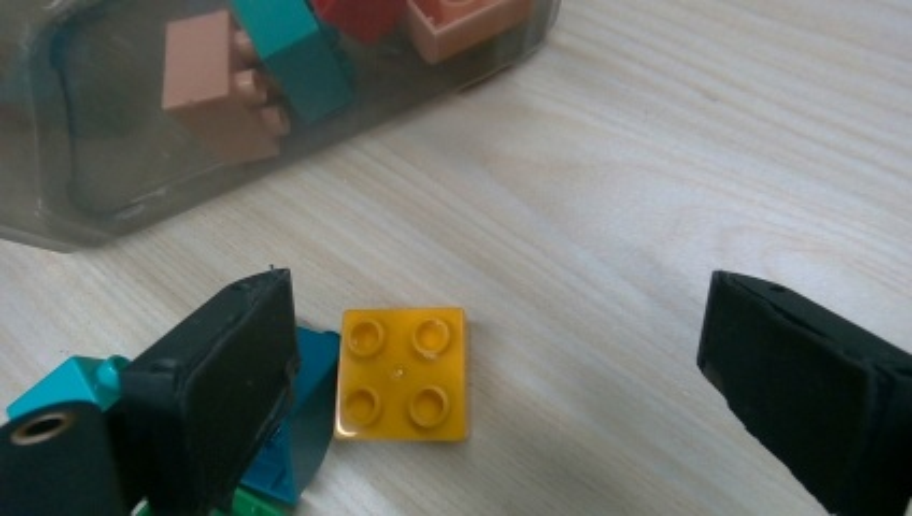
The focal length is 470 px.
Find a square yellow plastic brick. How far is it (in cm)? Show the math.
Position in the image: (401, 400)
Endpoints: (402, 310), (402, 439)
Span in pixels = 439 − 310 = 129 px
Actual span ≈ 3.1 cm
Depth = focal length × actual span / span in pixels = 470 × 3.1 / 129 = 11.3 cm
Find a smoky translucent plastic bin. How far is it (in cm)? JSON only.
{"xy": [108, 166], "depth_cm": 16.7}
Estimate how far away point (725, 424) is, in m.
0.119
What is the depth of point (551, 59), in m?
0.162
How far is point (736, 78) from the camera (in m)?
0.151
